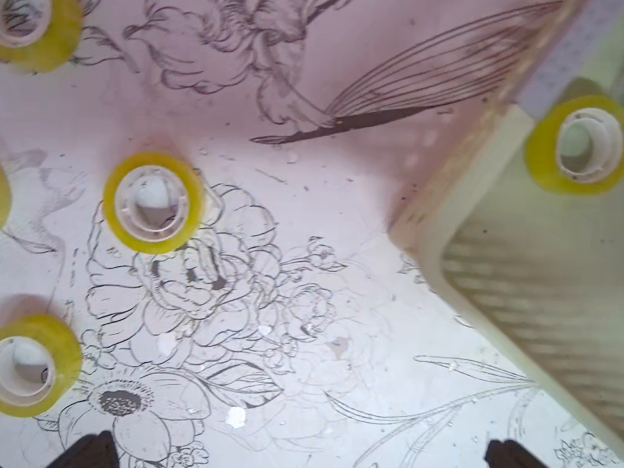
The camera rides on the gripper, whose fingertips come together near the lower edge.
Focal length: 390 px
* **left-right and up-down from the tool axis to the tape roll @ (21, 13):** 14.2 centimetres to the left, 9.3 centimetres up
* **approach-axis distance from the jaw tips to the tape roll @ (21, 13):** 16.2 centimetres
